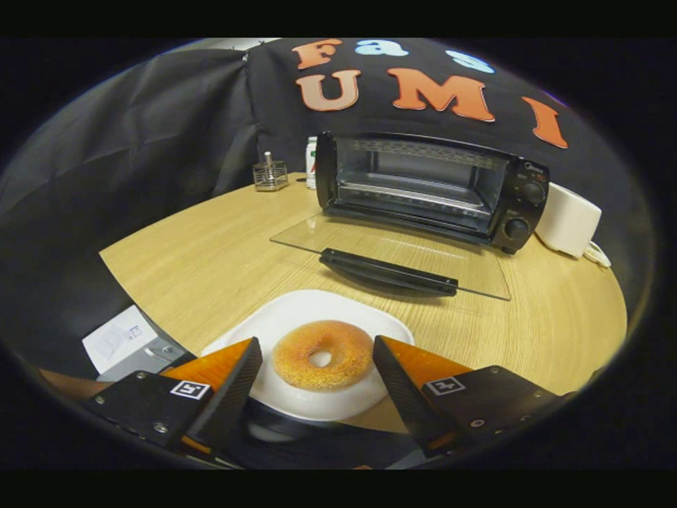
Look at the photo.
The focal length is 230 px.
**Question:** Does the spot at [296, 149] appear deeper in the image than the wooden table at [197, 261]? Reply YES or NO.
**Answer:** YES.

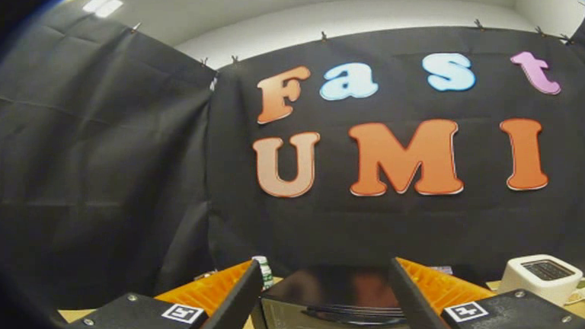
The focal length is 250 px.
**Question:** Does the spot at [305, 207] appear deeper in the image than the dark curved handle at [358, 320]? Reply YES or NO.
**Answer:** YES.

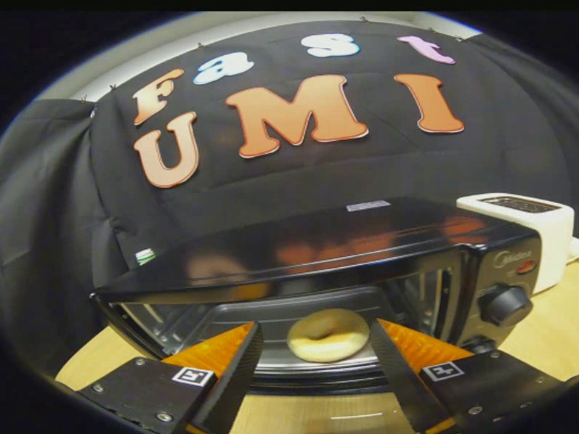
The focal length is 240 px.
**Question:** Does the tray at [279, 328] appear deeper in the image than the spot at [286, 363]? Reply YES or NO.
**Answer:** YES.

